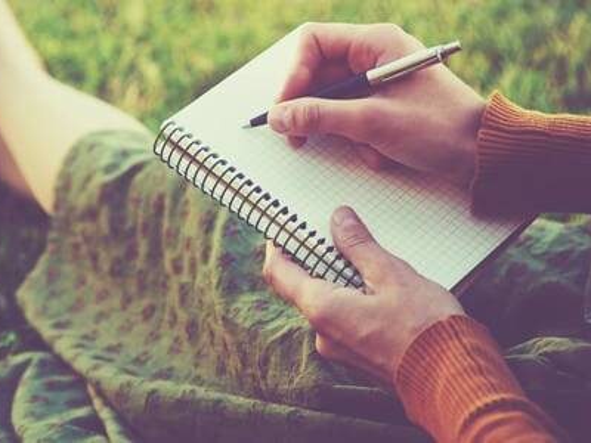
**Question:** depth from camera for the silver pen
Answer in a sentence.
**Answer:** It's about 30.4 inches away.

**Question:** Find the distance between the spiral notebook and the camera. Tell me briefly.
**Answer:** About 30.8 inches from the camera.

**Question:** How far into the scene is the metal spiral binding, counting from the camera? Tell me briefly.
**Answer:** Maybe 30.4 inches.

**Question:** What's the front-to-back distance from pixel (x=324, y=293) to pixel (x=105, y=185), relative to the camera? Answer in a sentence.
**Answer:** I'd say 8.4 inches.

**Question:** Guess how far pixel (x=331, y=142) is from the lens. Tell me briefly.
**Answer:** 31.5 inches.

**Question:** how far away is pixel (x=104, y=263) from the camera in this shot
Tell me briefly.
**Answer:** Looks like 38.1 inches.

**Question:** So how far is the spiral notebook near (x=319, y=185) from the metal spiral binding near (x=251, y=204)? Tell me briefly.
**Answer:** approx 1.7 inches

